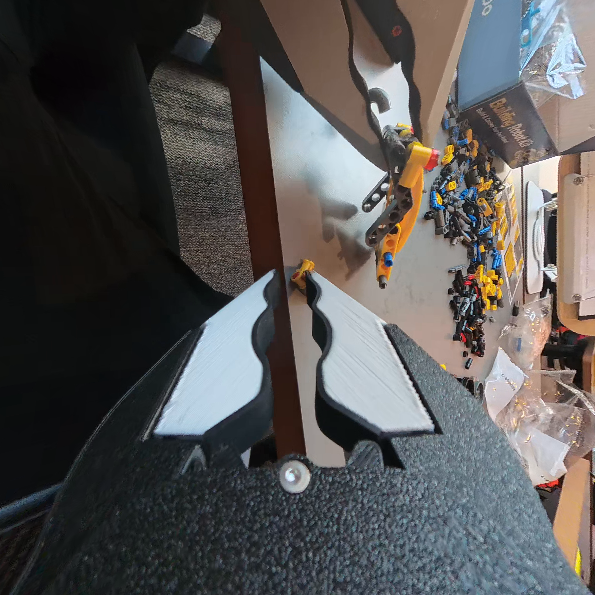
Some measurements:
### camera to the surface at <174, 317> distance pls
(in cm) Round it. Digits only.
21

### Need depth of the surface at <127, 95> from the camera. (in cm) Round it. Digits only.
30

### Order the surface at <510, 456> and the surface at <7, 401> by distance to the camera: which is closest?
surface at <510, 456>

### ok so the surface at <17, 271> and the surface at <63, 530>, which one is further away from the camera in this shot
surface at <17, 271>

### In the actual world, the surface at <174, 317> is how far from the surface at <17, 271>? (in cm) Round it. Digits only.
9

